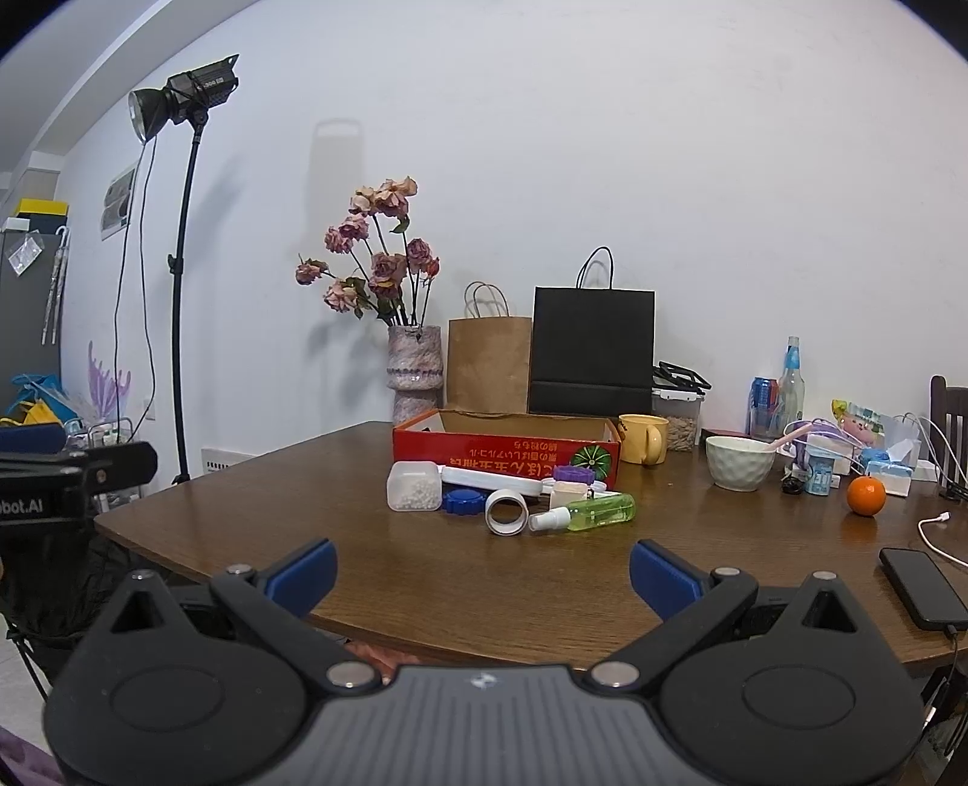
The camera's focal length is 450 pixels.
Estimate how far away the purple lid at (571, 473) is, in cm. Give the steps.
Real span ≈ 5.4 cm
Endpoints: (553, 471), (594, 477)
Span in the image = √((594 - 553)² + (477 - 471)²) = 41 px
Distance = focal length · real span / span in the image = 450 · 5.4 / 41 = 59.3 cm
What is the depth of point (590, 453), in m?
0.61
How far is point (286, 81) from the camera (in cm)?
107.8
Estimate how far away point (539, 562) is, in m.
0.41
